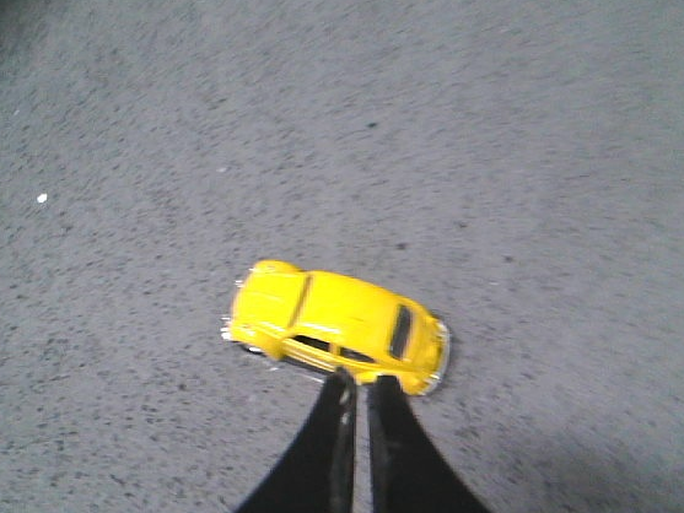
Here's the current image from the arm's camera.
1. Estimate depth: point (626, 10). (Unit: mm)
437 mm
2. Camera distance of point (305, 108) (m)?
0.392 m
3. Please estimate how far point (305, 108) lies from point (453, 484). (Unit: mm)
341 mm
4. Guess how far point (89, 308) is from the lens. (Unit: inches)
12.7 in
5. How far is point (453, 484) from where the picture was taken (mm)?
77 mm
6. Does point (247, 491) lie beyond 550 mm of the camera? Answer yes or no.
no
